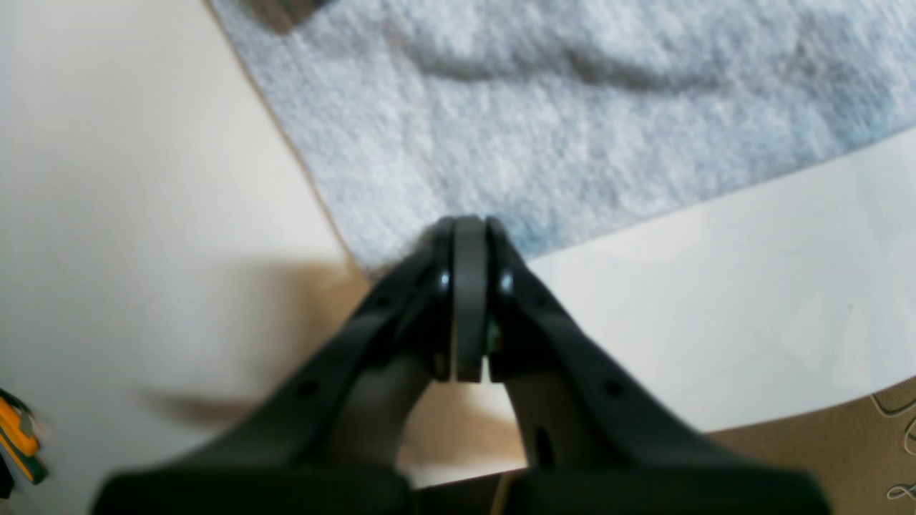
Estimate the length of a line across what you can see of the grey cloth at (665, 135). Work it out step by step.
Physical span ~ 15.1 cm
Opposite edges: (288, 135), (888, 135)
Span in the image = 888 - 288 = 600 px
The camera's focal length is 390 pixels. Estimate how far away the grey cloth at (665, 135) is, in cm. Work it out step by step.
Depth = focal length * physical span / span in the image = 390 * 15.1 / 600 = 9.8 cm
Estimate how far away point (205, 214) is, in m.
0.152
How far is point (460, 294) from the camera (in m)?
0.091
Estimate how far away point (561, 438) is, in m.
0.070
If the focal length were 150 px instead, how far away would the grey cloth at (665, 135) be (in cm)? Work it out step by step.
Depth = focal length * physical span / span in the image = 150 * 15.1 / 600 = 3.8 cm
